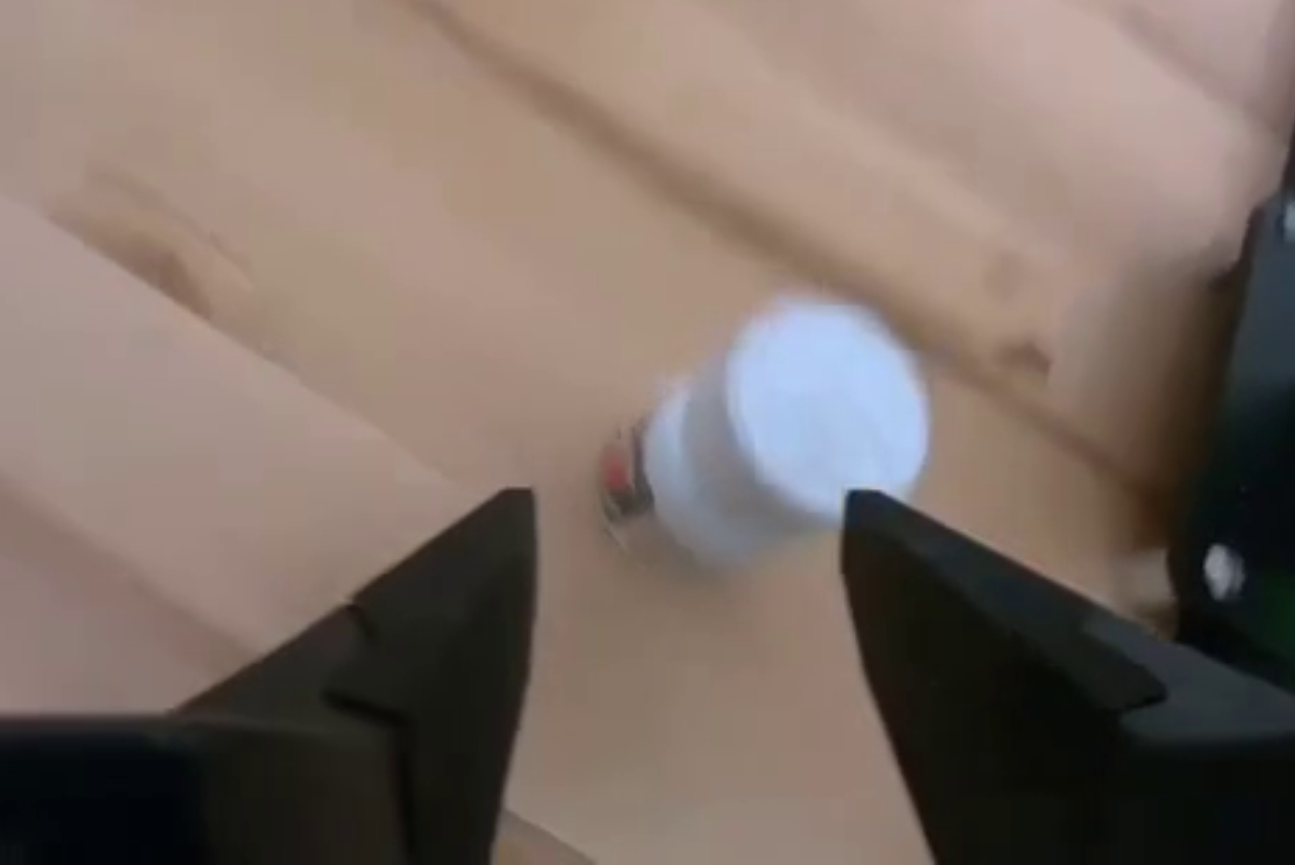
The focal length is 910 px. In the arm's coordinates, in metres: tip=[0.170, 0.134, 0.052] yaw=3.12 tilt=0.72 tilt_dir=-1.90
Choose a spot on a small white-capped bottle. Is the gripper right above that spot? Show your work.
Small white-capped bottle: pixel (767, 435)
Going straight down, the gripper lands at: (573, 577)
Offset right in the image: about 0.013 m
Offset up in the image: about 0.013 m
Image right, in the arm's axes = (cos(yaw), sin(yaw)) = (cos(3.12), sin(3.12)) = (-1.000, 0.022)
Image up, in the arm's axes = (-sin(yaw), cos(yaw)) = (-0.022, -1.000)
Move = offset right * image right + offset up * image up = 0.013 * (-1.000, 0.022) + 0.013 * (-0.022, -1.000) = (-0.013, -0.013) m
Goal = tip + move = (0.170, 0.134) + (-0.013, -0.013) = (0.157, 0.121) m
Length of the move = sqrt((-0.013)^2 + (-0.013)^2) = 0.018 m
Lined up (within 0.02 m)? 0.018 < 0.02, so yes
